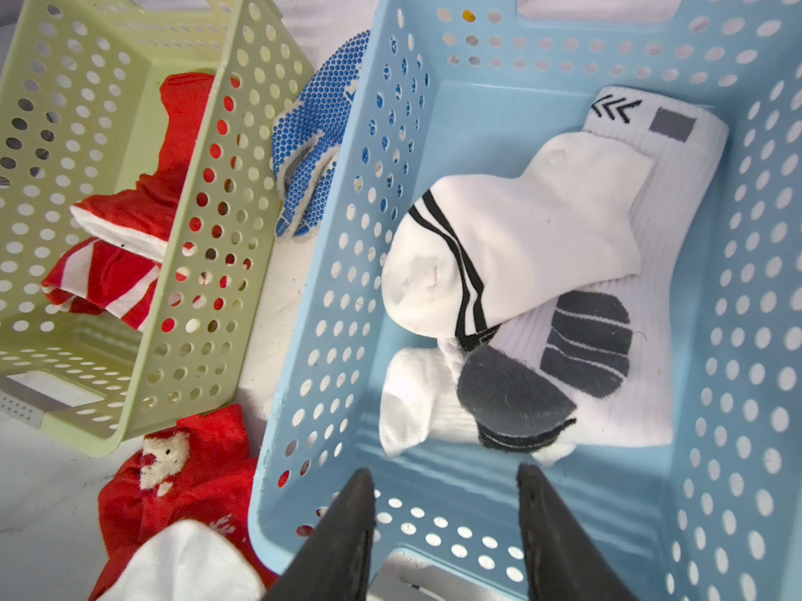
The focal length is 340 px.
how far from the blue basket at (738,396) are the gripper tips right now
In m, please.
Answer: It's 0.146 m.
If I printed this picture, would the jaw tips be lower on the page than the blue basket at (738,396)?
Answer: Yes.
